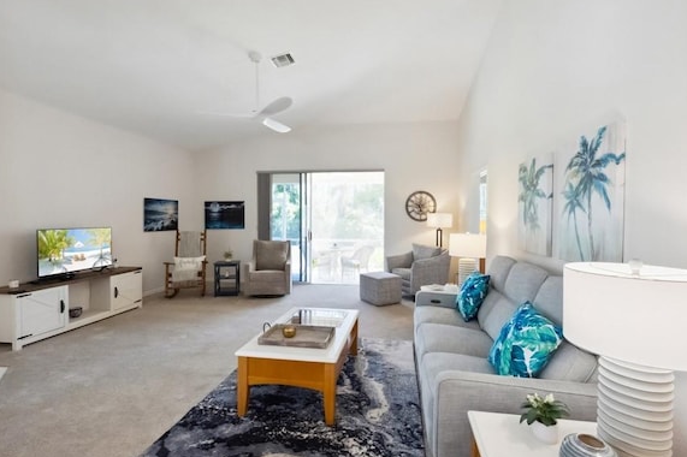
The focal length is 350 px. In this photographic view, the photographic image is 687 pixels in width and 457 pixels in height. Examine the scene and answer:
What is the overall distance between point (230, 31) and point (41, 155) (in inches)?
106

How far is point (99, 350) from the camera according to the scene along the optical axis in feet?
11.1

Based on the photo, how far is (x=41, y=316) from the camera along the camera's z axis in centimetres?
360

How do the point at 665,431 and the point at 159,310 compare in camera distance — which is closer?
the point at 665,431

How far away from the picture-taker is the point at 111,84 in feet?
12.7

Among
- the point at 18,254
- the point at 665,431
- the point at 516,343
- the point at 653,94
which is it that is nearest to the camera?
the point at 665,431

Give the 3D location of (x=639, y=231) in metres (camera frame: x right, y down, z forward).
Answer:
(1.27, 0.01, 1.46)

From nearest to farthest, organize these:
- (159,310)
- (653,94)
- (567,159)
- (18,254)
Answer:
(653,94) → (567,159) → (18,254) → (159,310)

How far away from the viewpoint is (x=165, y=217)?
6104mm

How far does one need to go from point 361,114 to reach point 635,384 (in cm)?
573

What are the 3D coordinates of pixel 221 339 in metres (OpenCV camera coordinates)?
(-1.26, 1.16, 3.68)

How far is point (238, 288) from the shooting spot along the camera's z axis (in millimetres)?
5770

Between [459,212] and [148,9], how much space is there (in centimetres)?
517

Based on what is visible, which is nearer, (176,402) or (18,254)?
(176,402)

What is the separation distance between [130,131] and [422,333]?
5.15 m

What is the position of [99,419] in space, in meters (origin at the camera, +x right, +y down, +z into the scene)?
(-1.54, 1.20, 2.26)

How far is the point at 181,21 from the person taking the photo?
295 cm

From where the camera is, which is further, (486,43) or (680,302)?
(486,43)

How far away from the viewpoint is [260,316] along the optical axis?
453 centimetres

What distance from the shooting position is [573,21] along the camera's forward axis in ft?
6.72

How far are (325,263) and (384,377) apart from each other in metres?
5.64

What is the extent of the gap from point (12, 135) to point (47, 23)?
1600mm

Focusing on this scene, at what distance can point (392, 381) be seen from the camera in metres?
2.69
